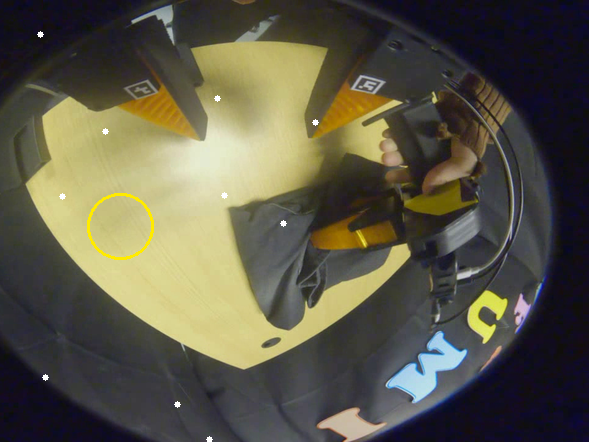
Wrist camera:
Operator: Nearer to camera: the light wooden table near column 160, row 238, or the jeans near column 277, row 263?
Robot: light wooden table
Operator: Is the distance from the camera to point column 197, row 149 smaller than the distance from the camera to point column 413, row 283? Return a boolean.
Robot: true
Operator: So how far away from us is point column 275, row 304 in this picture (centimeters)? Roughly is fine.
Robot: 29
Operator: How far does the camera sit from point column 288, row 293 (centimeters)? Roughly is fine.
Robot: 27
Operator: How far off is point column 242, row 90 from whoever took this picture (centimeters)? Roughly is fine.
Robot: 16
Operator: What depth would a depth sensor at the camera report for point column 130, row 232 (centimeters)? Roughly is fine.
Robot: 16
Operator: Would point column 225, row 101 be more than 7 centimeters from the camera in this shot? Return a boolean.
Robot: true
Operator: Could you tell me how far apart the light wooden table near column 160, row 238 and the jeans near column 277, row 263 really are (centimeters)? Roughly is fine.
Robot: 16
